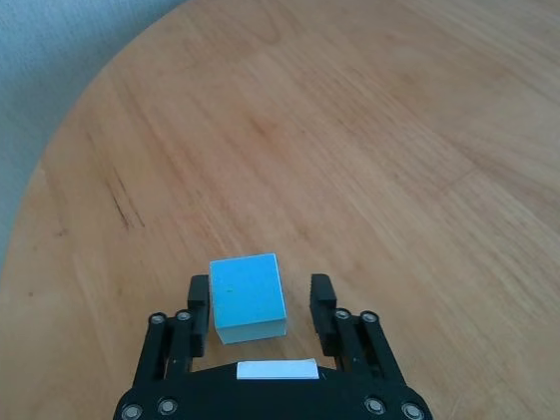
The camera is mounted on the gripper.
breadth of the light blue block:
3.1 cm
